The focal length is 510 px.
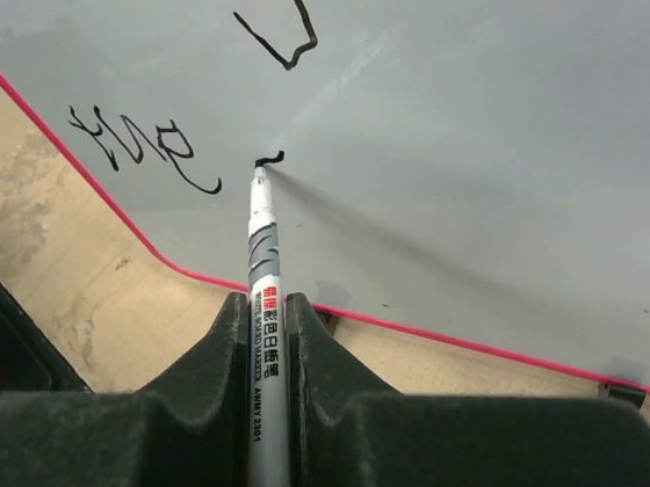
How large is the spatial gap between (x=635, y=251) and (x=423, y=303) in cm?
9.9

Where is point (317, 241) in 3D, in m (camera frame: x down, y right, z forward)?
(-0.001, -0.004, 0.234)

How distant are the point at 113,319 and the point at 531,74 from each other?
0.343m

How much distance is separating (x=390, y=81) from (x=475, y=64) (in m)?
0.023

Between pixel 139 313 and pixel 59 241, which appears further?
pixel 59 241

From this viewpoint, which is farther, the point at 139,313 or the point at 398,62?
the point at 139,313

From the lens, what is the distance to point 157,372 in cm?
35.0

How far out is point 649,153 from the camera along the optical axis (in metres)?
0.135

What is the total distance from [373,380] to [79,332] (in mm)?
366

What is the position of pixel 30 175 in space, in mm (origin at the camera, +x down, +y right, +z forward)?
(-64, -278, 450)

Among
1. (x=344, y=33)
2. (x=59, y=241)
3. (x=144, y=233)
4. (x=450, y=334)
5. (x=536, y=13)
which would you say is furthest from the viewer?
(x=59, y=241)

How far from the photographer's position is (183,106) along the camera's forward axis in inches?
7.15

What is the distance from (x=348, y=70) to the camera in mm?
144

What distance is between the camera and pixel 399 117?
152 millimetres

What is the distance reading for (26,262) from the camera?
1.396ft

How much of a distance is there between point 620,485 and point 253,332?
3.73 inches

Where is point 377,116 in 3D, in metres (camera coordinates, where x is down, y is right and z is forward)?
(-0.038, 0.015, 0.155)

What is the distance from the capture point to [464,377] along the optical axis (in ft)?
0.923

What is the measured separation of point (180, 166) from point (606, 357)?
0.203 metres

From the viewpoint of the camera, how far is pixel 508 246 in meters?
0.187

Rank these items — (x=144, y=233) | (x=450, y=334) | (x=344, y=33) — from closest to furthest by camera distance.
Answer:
(x=344, y=33), (x=450, y=334), (x=144, y=233)

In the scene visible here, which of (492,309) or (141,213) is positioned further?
(141,213)

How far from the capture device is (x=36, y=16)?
0.548 ft
